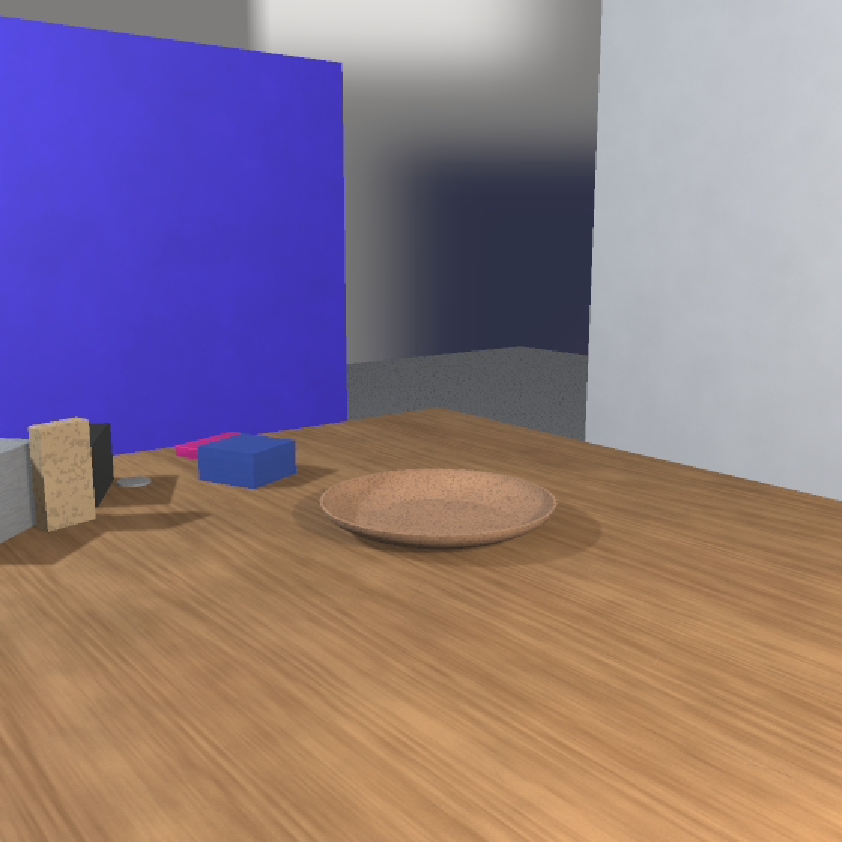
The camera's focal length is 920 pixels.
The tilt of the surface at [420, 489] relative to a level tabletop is 26°.
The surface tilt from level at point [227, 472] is 90°.
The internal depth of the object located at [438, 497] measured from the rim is 0.016 m.
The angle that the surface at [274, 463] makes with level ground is 90°.
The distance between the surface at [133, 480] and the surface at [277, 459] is 0.109 m.
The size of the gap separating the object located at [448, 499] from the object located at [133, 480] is 0.160 m.
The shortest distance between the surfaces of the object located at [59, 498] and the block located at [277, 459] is 0.106 m.
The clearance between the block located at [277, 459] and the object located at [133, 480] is 0.035 m.
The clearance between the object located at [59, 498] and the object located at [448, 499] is 0.148 m.
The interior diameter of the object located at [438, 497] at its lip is 0.146 m.
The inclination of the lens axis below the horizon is 12°.
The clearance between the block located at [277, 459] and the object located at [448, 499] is 0.082 m.
